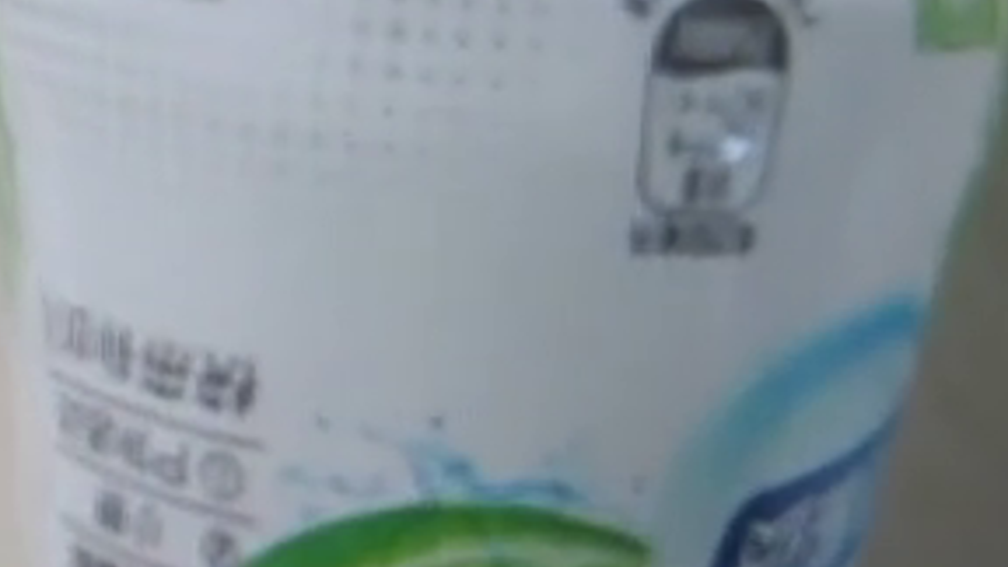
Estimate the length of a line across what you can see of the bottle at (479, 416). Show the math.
Actual size: about 5.4 cm
Opposite edges: (35, 415), (896, 417)
Apparent size = sqrt((896 - 35)^2 + (417 - 415)^2) = 861 px
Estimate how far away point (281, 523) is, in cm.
9.8
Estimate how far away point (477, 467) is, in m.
0.09
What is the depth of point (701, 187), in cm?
9.0
